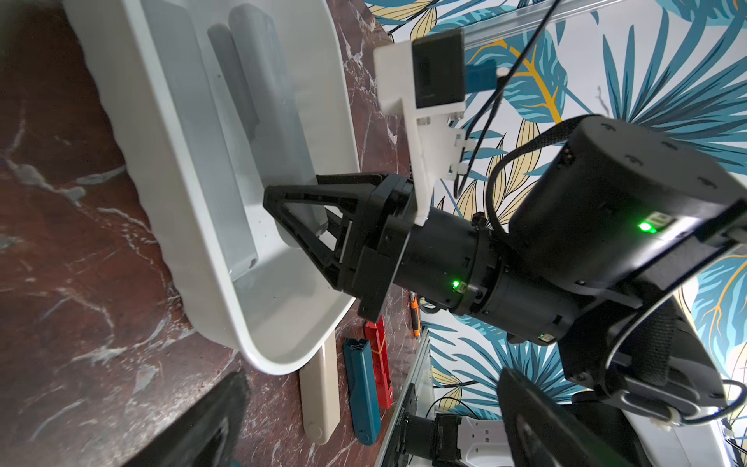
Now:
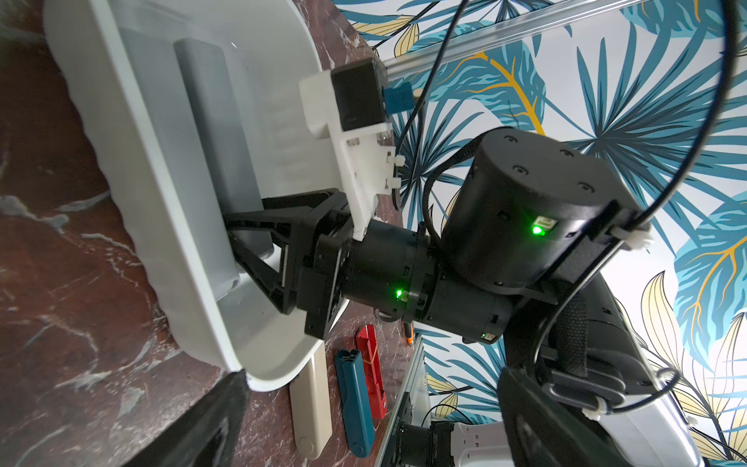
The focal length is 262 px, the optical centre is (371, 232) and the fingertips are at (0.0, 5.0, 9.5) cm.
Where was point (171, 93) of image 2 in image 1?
[190, 64]
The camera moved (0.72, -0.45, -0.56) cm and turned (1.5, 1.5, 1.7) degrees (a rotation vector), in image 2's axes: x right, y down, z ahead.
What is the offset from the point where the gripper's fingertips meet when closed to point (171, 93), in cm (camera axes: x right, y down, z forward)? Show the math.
Same point in image 1: (190, 64)
Lens distortion: small, but non-square pixels can throw off triangulation
Depth ≈ 14.0 cm
Right of the camera ≈ -10.7 cm
Down from the camera ≈ -7.0 cm
Offset = (right, down, depth) - fingertips = (-10.7, -7.0, 14.0) - (0.0, 5.0, 9.5) = (-10.7, -12.0, 4.5) cm
Would the fingertips close on that exact spot? no
